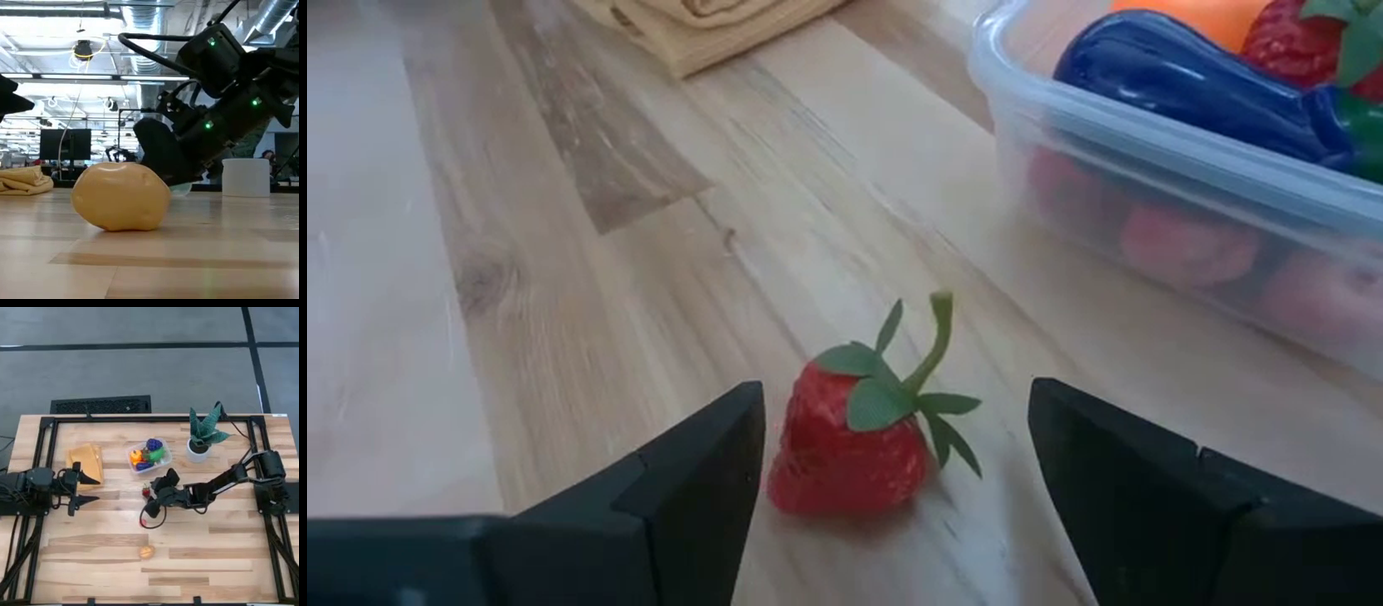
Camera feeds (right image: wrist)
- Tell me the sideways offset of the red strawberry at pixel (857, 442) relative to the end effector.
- 0.3 inches to the left, roughly.
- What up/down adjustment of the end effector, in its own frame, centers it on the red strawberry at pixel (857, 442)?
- Moving 0.1 inches down aligns it.
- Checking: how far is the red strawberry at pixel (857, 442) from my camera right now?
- I'd say 4.0 inches.
